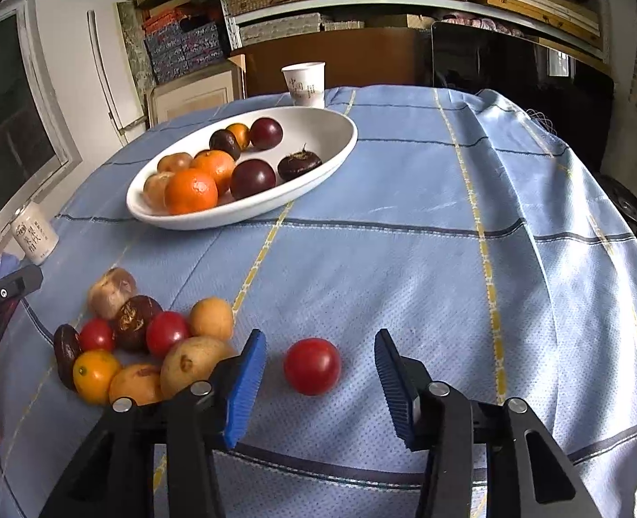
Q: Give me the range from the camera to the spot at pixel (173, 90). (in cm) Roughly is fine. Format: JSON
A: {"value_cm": 114}
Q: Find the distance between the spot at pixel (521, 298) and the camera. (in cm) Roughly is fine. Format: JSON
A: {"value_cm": 13}
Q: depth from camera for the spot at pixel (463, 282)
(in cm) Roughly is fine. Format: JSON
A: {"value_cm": 16}
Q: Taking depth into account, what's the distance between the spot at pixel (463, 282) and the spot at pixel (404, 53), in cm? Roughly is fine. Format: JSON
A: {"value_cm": 119}
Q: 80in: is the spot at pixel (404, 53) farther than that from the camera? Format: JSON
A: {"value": false}
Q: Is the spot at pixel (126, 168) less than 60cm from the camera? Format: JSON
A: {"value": true}
